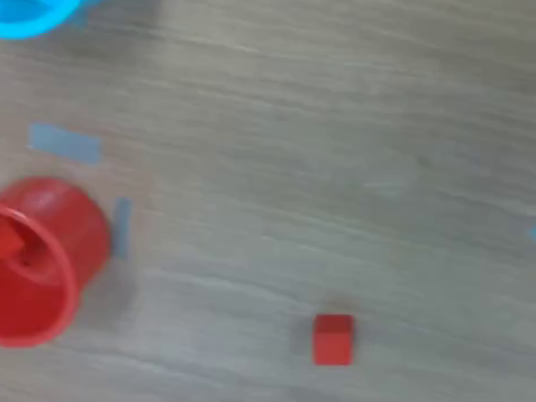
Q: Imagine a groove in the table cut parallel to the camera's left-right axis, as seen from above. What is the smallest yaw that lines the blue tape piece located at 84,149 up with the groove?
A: 13 degrees
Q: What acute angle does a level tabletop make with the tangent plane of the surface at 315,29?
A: 0 degrees
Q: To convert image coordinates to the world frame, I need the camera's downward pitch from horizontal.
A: 67 degrees
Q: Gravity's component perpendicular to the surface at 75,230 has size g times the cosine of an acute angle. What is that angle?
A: 82 degrees
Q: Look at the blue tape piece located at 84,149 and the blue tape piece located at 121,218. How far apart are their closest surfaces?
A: 2.6cm
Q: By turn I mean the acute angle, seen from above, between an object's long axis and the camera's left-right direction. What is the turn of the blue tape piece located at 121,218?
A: 85 degrees
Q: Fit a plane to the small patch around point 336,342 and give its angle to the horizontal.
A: 5 degrees
